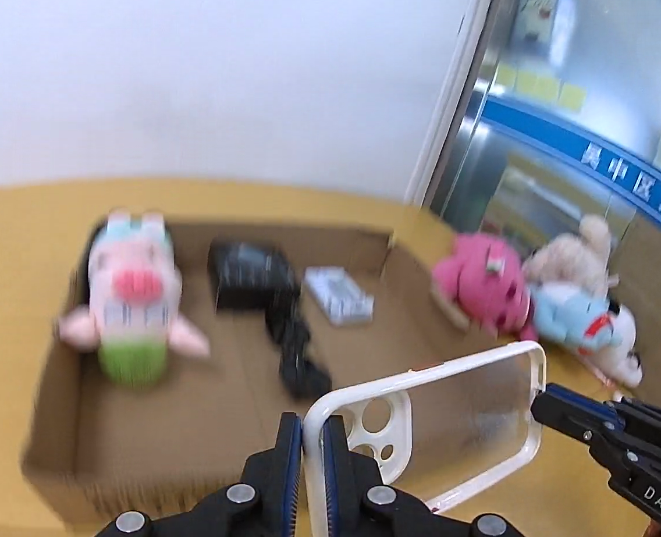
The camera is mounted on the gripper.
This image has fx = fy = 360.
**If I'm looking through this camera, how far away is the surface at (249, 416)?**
294 mm

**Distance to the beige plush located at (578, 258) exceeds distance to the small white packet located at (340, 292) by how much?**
85 mm

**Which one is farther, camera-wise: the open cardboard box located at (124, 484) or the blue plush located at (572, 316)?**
the blue plush

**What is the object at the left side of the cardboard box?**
It is a plush toy with a pink pig face and a green lower part.

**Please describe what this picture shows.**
Black gripper jaws hold a white-framed, clear phone case in front of an open cardboard box containing a plush toy and other items on a yellow tabletop, with more plush toys to the right.

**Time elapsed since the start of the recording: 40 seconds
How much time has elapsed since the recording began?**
The elapsed time is 40 seconds.

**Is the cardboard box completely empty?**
No, it is not.

